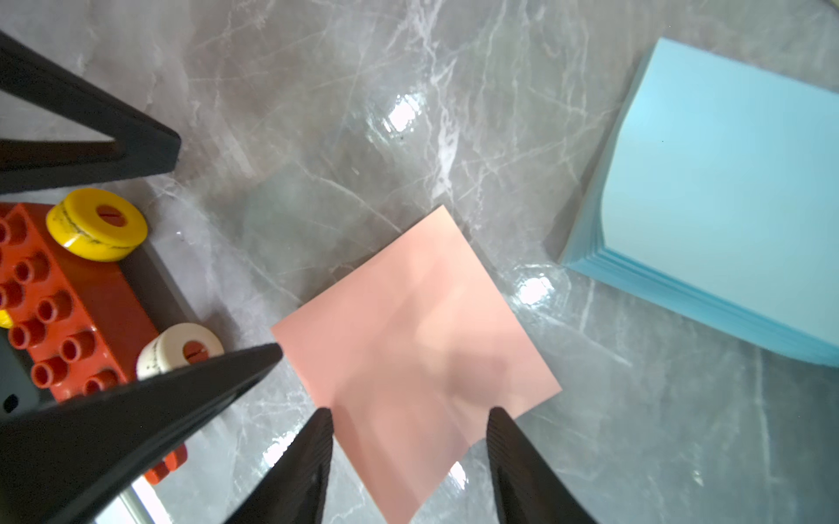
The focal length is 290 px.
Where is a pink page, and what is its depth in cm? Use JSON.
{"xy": [409, 348], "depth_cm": 11.3}
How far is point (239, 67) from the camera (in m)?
0.125
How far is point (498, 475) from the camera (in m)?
0.085
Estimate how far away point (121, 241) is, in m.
0.119
